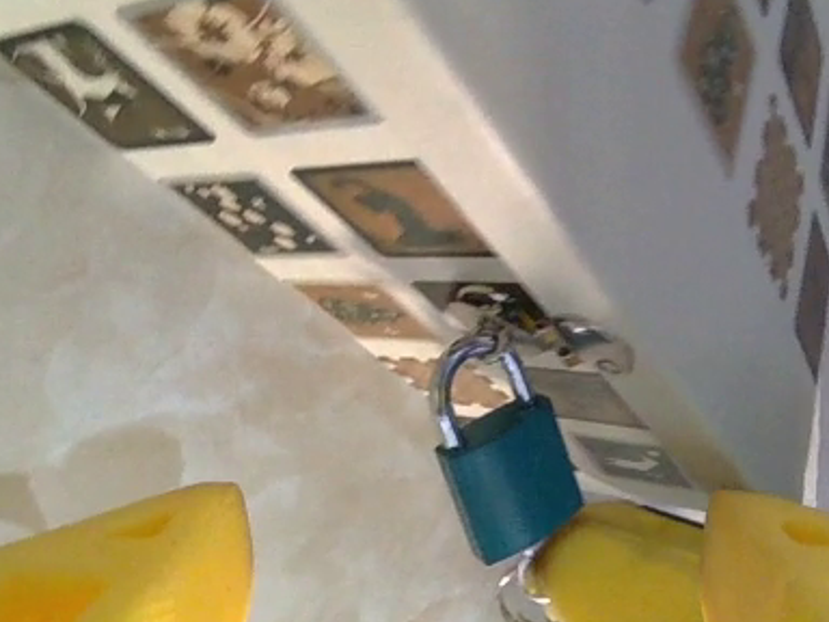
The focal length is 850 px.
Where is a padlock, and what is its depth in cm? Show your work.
Position in the image: (506, 469)
Edge pixels: (459, 342), (538, 545)
Span in pixels = sqrt((538 - 459)^2 + (545 - 342)^2) = 218 px
Actual span ≈ 4.2 cm
Depth = focal length * actual span / span in pixels = 850 * 4.2 / 218 = 16.4 cm
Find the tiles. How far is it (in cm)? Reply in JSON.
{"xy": [236, 52], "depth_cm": 11.1}
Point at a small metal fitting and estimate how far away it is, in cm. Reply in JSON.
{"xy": [538, 333], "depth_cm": 15.6}
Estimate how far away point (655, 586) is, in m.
0.161
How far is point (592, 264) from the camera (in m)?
0.128
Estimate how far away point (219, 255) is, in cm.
17.4
